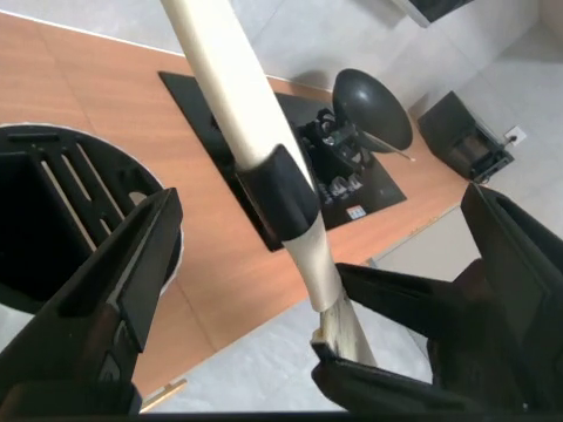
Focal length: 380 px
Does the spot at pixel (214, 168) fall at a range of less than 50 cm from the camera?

no

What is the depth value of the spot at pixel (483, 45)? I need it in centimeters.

About 168.0 cm from the camera.

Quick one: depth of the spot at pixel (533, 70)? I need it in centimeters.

Around 177.3 cm.

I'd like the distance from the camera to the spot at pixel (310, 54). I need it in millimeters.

1104 mm, roughly.

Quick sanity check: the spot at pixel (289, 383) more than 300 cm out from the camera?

no

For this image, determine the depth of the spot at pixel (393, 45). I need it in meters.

It's 1.302 m away.

